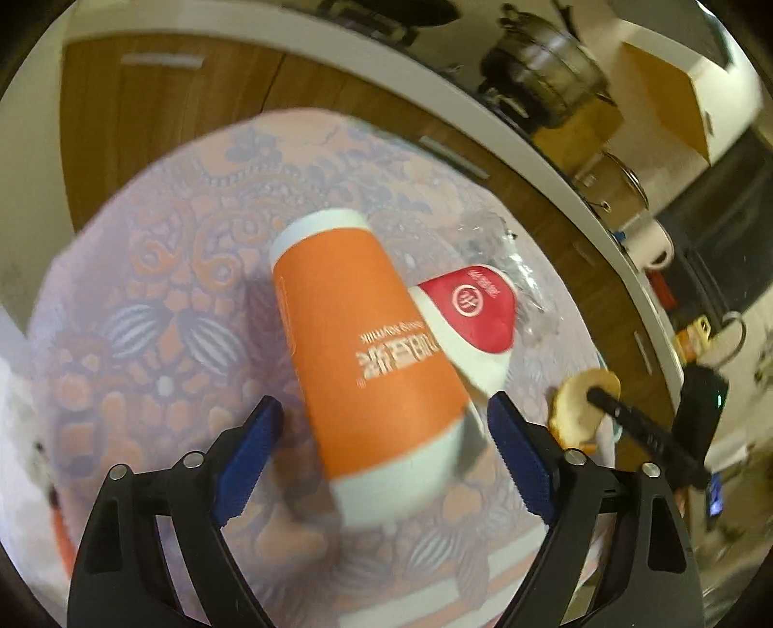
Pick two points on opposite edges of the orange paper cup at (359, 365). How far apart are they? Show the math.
Real span ≈ 5.5 cm
Opposite edges: (300, 385), (436, 340)
Span in the image = √((436 - 300)² + (385 - 340)²) = 143 px
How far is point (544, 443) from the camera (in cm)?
7.6
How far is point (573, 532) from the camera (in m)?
0.043
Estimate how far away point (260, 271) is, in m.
0.146
